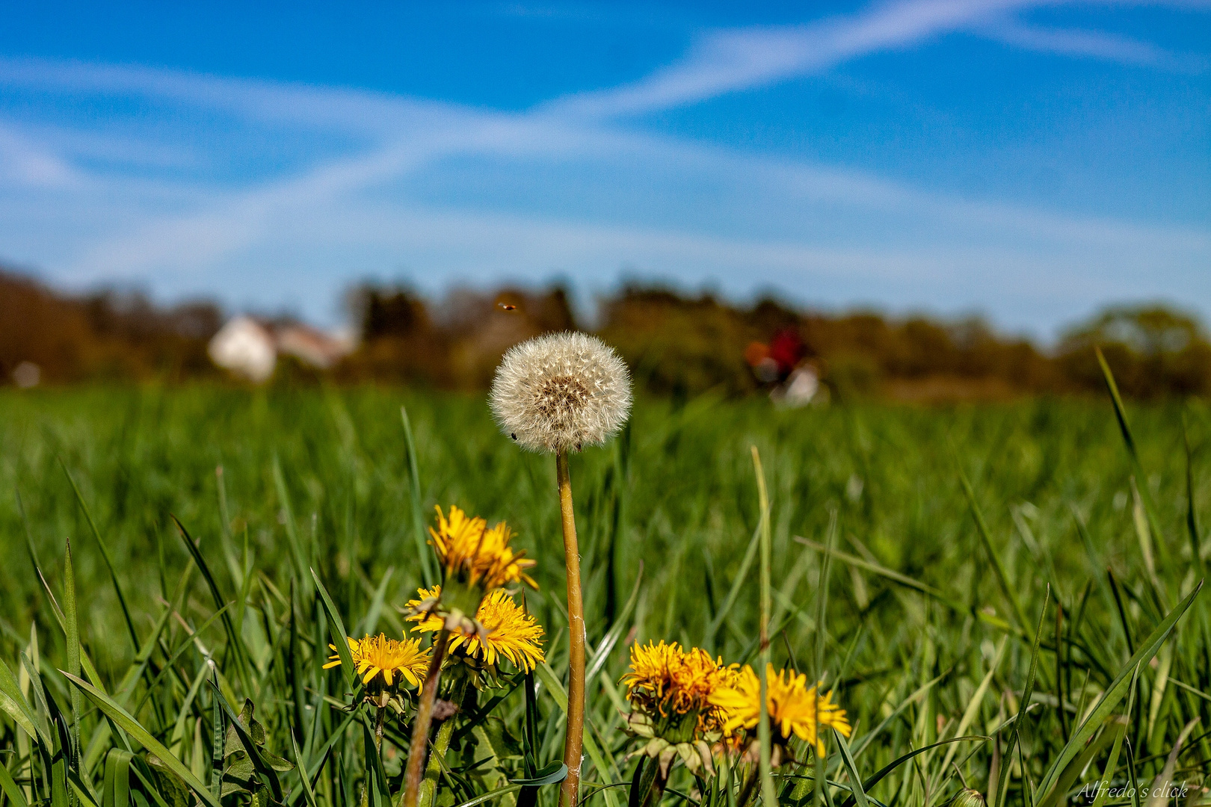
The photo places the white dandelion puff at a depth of 13 inches.
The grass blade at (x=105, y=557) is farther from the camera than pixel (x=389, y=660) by 4 inches.
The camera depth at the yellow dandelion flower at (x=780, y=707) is 12 inches.
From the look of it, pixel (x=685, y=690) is 13 inches from the camera.
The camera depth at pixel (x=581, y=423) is 13 inches.
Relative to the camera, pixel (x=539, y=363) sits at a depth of 14 inches.
